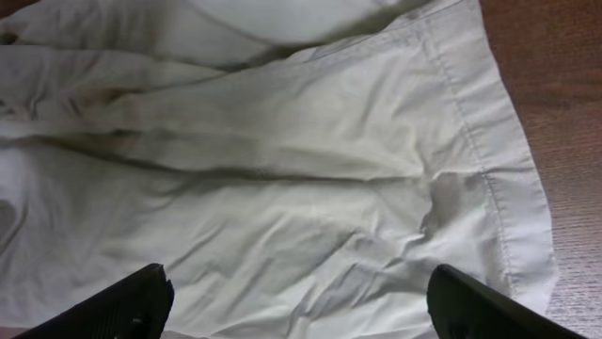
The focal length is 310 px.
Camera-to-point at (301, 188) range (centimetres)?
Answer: 23.9 centimeters.
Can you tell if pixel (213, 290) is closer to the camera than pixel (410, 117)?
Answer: No.
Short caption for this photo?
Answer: Crumpled pale fabric on a wooden surface
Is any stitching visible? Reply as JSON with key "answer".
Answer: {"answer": "yes"}
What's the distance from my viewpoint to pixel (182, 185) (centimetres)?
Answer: 25.9 centimeters.
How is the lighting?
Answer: The lighting is rather dim and soft, with gentle shadows in the folds.
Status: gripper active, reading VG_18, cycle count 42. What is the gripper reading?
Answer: VG_18
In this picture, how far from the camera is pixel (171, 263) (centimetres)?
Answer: 26.6 centimeters.
